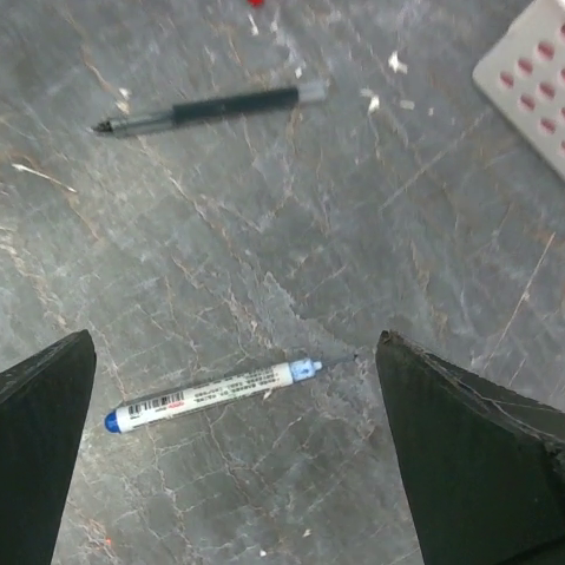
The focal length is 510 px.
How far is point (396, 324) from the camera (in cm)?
26.0
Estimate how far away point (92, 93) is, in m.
0.258
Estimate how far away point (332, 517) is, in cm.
25.6
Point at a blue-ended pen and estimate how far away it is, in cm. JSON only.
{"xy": [175, 403], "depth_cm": 24.8}
